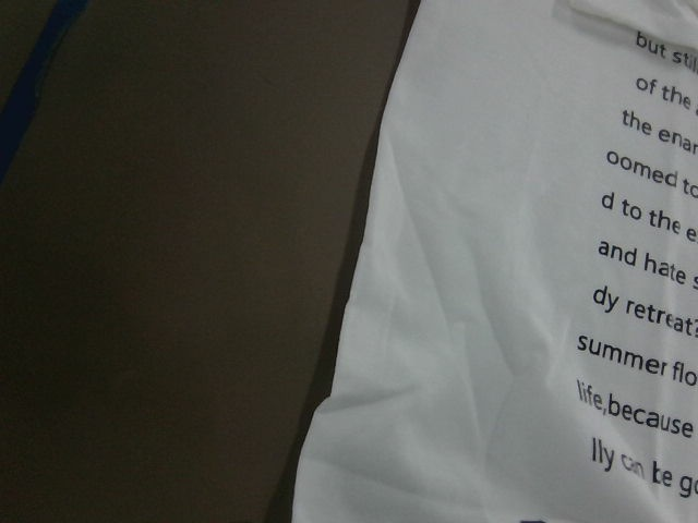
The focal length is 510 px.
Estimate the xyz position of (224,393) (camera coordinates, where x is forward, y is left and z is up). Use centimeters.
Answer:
(17.7, 4.4, -4.5)

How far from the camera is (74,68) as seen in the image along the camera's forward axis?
183 mm

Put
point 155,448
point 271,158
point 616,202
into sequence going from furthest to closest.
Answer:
1. point 616,202
2. point 271,158
3. point 155,448

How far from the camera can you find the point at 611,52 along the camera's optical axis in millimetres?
246

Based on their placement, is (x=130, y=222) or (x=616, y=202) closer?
(x=130, y=222)

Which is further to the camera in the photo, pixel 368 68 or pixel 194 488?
pixel 368 68

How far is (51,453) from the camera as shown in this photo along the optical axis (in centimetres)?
16.1

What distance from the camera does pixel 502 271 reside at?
0.687ft

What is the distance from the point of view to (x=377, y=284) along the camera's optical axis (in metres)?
0.194

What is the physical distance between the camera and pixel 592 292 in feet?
0.723

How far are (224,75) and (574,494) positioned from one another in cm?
21.2

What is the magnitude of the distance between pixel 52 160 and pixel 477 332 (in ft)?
0.553

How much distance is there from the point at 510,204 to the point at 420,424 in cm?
10.0

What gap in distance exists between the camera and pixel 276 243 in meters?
0.191

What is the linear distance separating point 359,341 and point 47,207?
118 millimetres

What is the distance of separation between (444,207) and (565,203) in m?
0.059

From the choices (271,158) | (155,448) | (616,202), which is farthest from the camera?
(616,202)

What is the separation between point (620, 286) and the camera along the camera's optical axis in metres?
0.225

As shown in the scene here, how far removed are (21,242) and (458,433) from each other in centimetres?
16.8

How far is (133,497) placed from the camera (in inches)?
6.50

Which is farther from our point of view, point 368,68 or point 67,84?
point 368,68

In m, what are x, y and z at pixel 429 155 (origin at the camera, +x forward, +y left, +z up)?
(0.211, -0.033, 0.046)

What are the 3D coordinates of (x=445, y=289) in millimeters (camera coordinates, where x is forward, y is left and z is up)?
(202, -38, -10)
